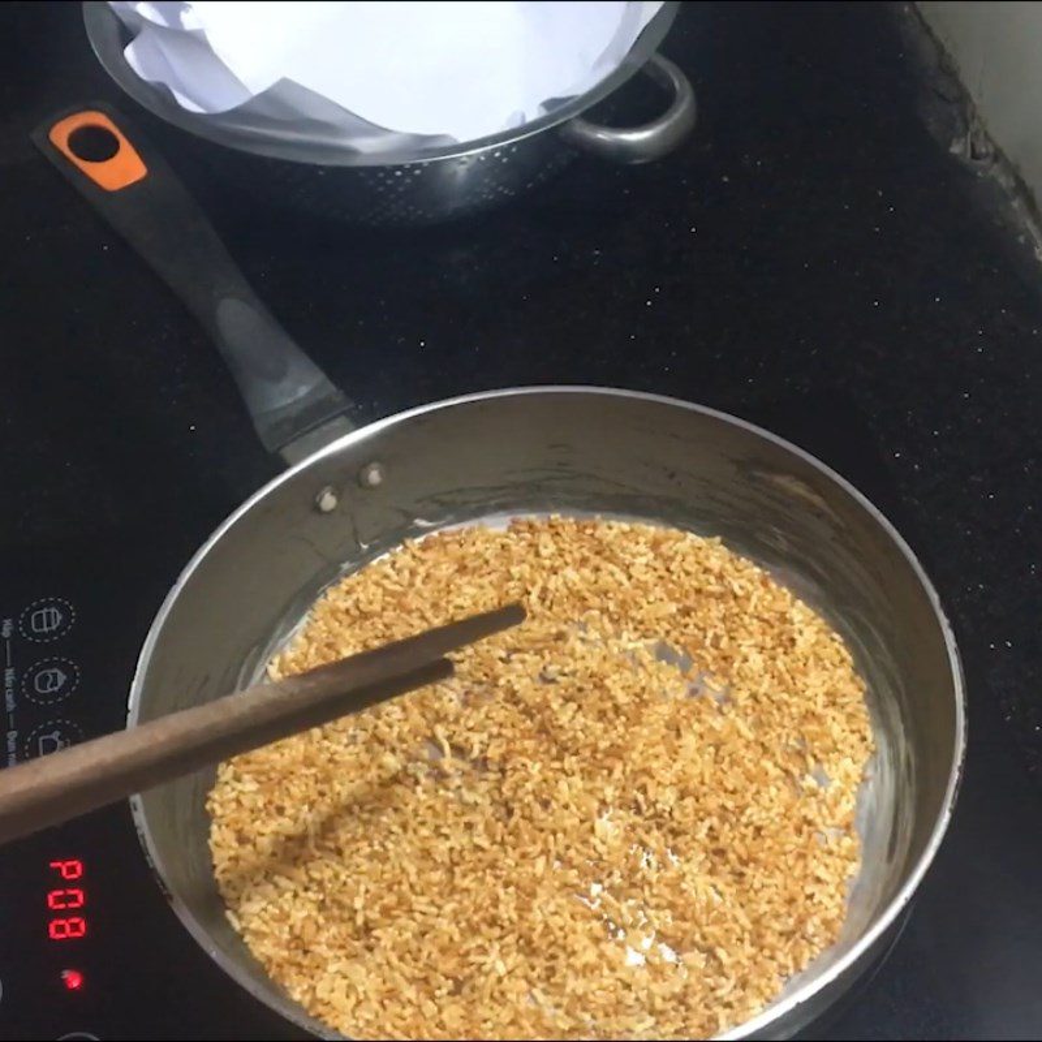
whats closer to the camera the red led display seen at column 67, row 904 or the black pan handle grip red led display
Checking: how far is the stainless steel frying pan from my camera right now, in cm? 68.4
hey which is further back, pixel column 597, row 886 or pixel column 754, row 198 pixel column 754, row 198
